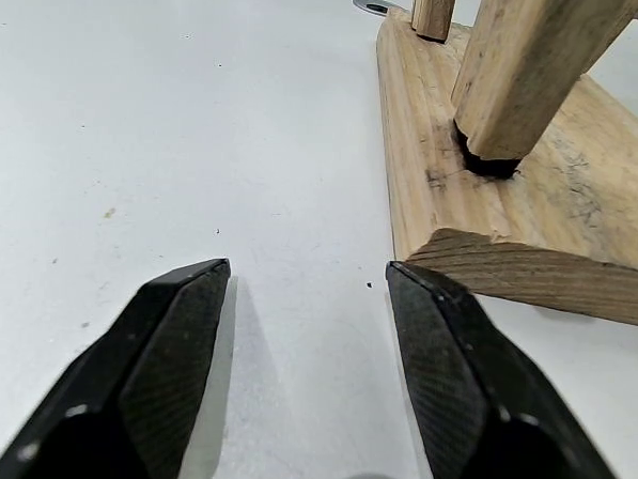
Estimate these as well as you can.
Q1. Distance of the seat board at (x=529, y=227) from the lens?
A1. about 9.7cm

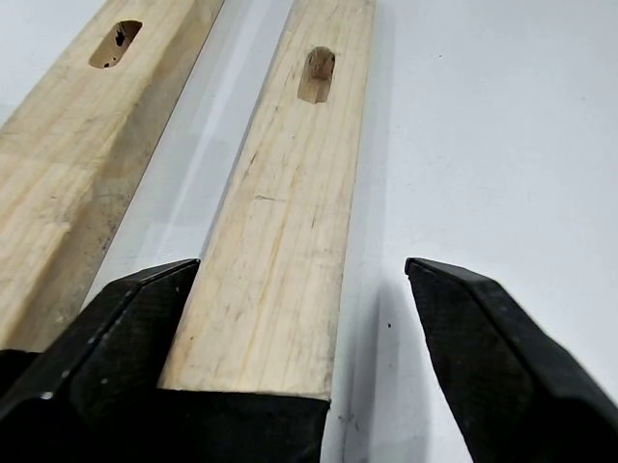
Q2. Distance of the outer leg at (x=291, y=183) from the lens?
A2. about 9.2cm

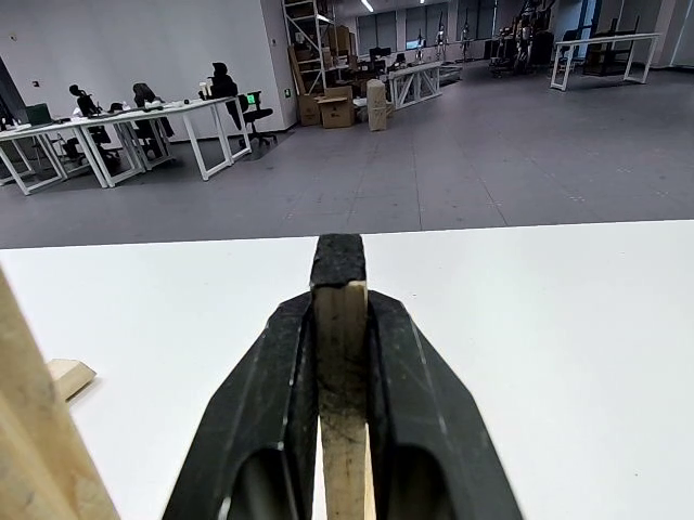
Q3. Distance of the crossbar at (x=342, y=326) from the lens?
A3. about 7.8cm

